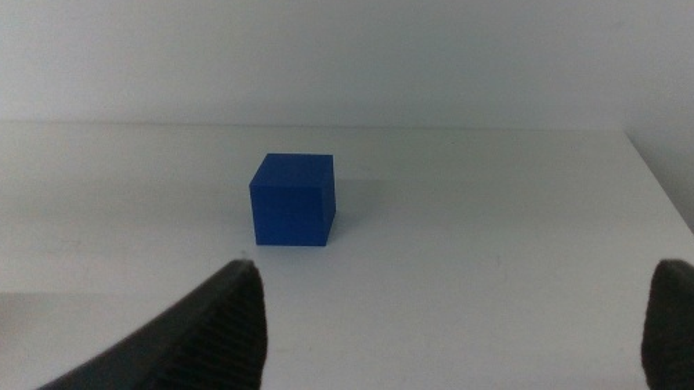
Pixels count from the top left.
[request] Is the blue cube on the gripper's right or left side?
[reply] Left
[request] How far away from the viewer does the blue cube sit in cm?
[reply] 44 cm
